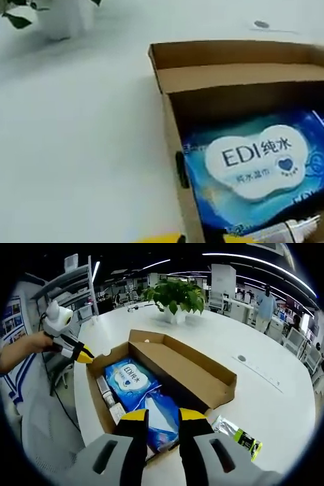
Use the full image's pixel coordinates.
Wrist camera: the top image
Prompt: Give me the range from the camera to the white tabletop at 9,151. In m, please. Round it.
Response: 0.28

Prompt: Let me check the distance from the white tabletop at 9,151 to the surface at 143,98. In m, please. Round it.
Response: 0.22

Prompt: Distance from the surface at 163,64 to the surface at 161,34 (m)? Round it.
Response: 0.16

